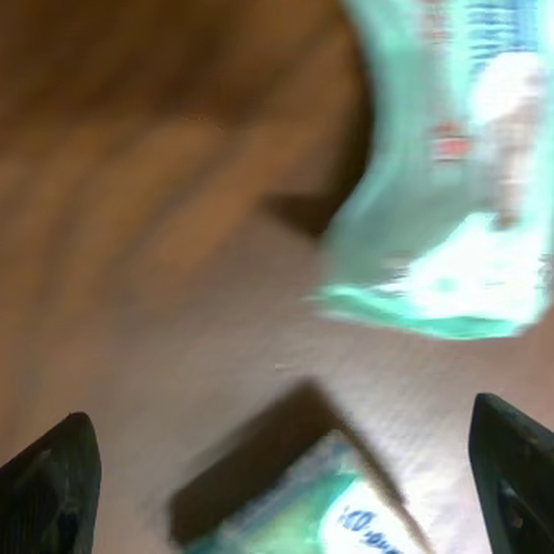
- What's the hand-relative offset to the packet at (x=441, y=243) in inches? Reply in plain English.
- 2 inches to the right, 1 inch up and 2 inches forward from the fingertips.
